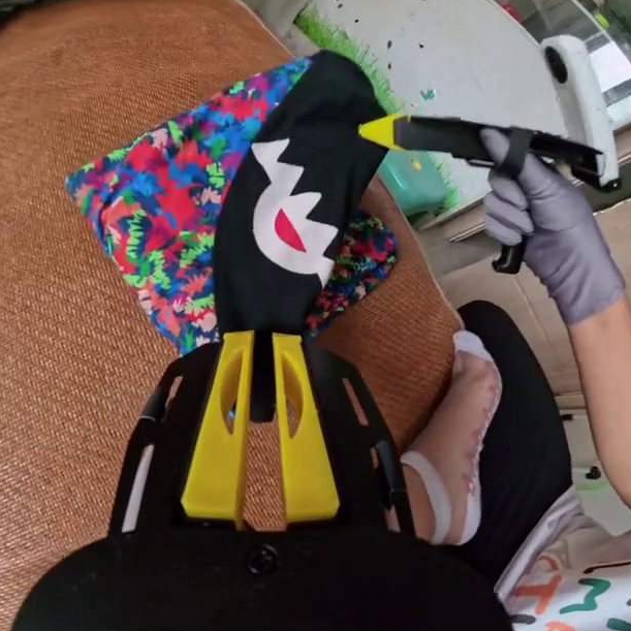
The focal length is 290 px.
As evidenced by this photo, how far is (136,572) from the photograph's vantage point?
34 millimetres

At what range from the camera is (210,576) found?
0.038 metres

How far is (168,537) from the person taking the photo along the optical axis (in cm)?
4.3

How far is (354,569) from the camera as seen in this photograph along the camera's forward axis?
0.044m

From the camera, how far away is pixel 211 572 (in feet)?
0.128

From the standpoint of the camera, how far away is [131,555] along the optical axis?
37 millimetres

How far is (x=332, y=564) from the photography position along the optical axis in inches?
1.75
